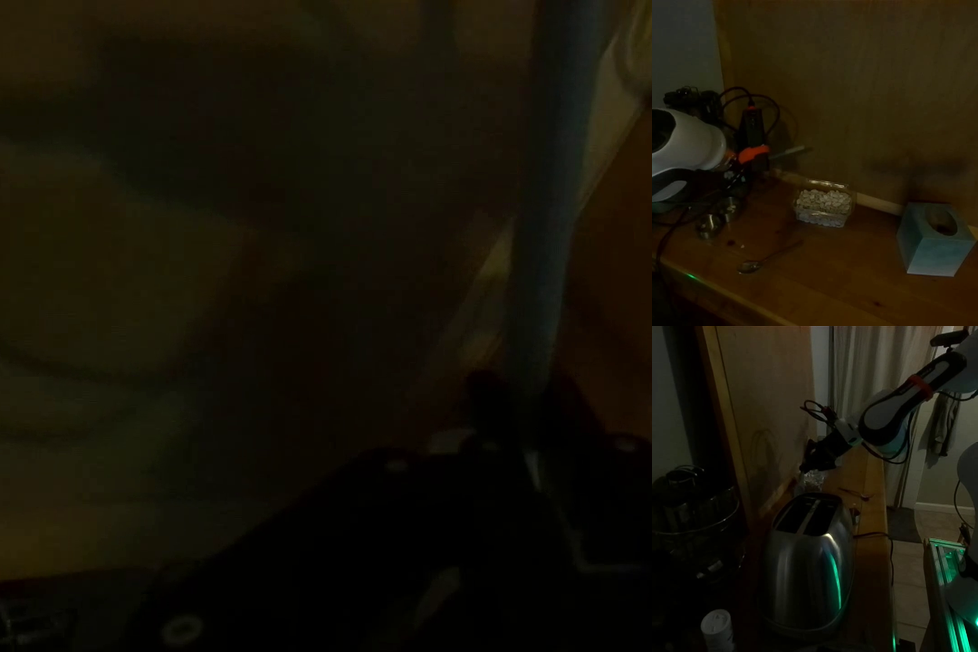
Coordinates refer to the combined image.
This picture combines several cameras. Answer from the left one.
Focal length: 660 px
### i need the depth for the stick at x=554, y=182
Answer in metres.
approx. 0.122 m

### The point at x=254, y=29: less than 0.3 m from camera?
yes

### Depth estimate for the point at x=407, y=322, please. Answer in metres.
approx. 0.294 m

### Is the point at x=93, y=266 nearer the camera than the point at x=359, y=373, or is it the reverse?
the point at x=93, y=266

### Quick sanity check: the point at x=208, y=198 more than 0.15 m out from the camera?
yes

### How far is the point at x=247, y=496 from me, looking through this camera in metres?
approx. 0.305 m

